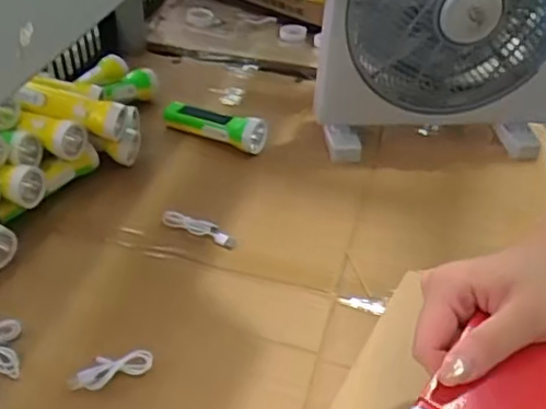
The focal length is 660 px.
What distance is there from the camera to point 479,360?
32.2cm

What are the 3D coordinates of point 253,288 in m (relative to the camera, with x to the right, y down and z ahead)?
(-0.023, 0.098, 0.769)

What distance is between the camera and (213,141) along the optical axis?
98.8 cm

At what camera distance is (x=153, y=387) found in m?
0.660

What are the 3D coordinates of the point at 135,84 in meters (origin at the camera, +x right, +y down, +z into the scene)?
(-0.219, -0.190, 1.032)

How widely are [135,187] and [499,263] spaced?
0.638m

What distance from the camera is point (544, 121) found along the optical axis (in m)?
1.056

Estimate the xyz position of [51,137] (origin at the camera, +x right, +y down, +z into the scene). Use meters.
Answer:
(-0.293, -0.089, 0.858)

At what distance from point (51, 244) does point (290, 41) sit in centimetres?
65.2

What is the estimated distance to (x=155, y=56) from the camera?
1158 mm

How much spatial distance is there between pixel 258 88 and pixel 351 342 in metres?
0.549

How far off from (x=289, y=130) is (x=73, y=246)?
380 millimetres

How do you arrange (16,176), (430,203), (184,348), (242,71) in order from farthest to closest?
(242,71), (430,203), (16,176), (184,348)

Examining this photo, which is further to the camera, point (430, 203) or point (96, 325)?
point (430, 203)

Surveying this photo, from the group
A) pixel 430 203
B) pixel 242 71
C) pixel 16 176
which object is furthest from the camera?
pixel 242 71

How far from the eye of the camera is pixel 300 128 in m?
1.012

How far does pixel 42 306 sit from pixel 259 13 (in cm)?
81.7

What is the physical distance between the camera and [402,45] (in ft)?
3.156

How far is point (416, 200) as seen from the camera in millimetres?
908

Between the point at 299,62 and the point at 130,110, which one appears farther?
the point at 299,62

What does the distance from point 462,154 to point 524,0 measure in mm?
249

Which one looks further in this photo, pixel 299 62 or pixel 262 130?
pixel 299 62

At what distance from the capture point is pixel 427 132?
3.431 feet
